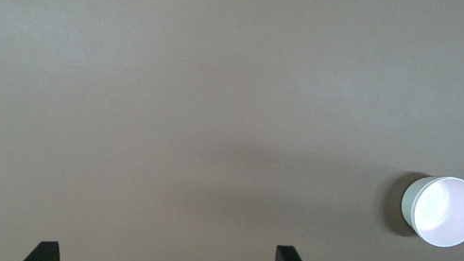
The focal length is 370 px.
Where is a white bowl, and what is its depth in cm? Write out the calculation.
Pixel: (440, 206)
Opposite edges: (441, 177), (441, 246)
Span in pixels = 246 - 177 = 69 px
Real span ≈ 11.7 cm
Distance from the camera = focal length * real span / span in pixels = 370 * 11.7 / 69 = 62.7 cm
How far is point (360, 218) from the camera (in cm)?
64.9
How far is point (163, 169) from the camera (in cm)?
61.7
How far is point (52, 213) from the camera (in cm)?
61.1
